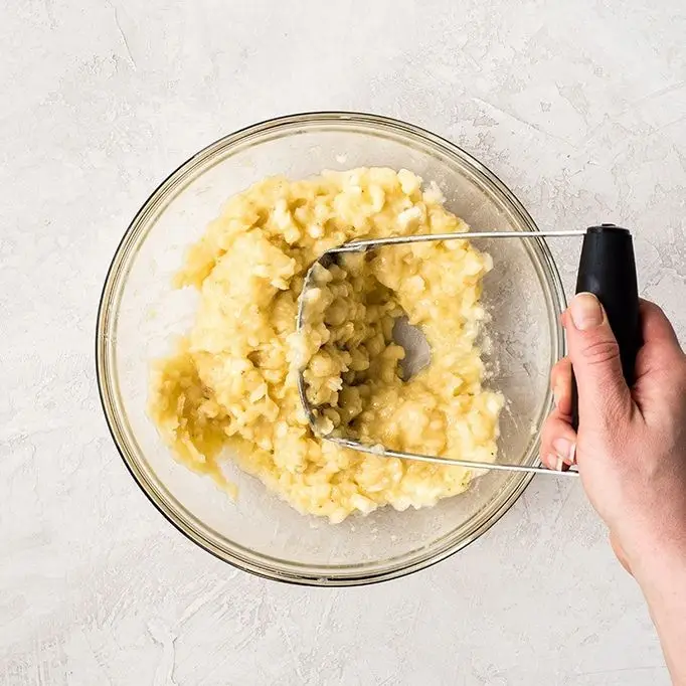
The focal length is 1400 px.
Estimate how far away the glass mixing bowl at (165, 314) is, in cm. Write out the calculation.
Opposite edges: (333, 112), (333, 587)
Actual span ≈ 22.3 cm
Apparent span = 587 − 112 = 475 px
Distance from the camera = focal length × actual span / apparent span = 1400 × 22.3 / 475 = 65.7 cm
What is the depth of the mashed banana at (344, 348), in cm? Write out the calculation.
Opposite edges: (331, 172), (331, 522)
Actual span ≈ 16.1 cm
Apparent span = 522 − 172 = 350 px
Distance from the camera = focal length × actual span / apparent span = 1400 × 16.1 / 350 = 64.4 cm
